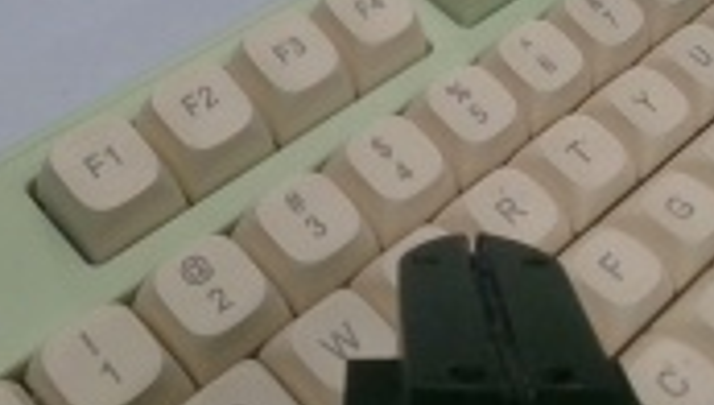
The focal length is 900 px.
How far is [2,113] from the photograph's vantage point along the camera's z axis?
19.7cm

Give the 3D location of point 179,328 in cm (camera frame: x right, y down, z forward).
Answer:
(-2.6, 1.8, 13.0)

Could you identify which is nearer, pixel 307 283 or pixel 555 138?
pixel 307 283

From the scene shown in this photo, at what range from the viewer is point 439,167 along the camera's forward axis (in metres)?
0.151

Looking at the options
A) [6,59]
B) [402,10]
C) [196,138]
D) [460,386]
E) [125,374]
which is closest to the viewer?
[460,386]

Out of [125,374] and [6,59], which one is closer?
[125,374]

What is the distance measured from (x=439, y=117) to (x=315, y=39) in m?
0.026

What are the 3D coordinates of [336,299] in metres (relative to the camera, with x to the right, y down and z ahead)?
(-0.003, 0.015, 0.137)

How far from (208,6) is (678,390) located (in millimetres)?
144

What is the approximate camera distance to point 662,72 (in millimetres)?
175

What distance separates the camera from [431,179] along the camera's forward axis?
150 mm

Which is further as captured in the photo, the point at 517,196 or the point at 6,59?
the point at 6,59

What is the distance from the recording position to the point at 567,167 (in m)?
0.155

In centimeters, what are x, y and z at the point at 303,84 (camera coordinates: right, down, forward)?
(-0.9, -2.0, 15.6)

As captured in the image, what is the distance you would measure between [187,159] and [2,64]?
83 millimetres

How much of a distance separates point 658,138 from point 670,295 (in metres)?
0.031

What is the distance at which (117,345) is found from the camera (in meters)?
0.126

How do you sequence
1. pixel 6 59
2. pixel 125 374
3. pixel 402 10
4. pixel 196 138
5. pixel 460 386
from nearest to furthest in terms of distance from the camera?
pixel 460 386 < pixel 125 374 < pixel 196 138 < pixel 402 10 < pixel 6 59

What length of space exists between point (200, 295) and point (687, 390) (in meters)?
0.074

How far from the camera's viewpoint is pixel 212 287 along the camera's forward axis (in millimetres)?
133

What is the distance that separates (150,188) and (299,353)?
0.036 metres

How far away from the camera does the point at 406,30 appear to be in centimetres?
16.7

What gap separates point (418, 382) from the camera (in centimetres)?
7.5
